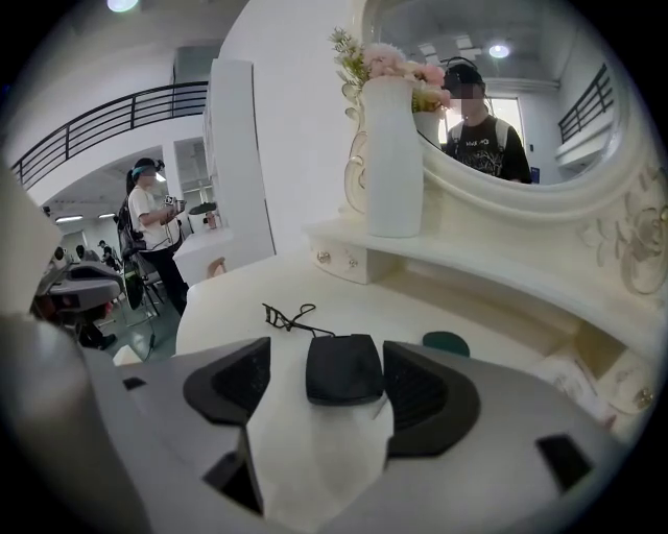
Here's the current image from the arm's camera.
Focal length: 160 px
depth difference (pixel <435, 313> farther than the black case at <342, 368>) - 7cm
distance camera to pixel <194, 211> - 171cm
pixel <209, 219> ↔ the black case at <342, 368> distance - 184cm
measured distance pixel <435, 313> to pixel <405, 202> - 16cm
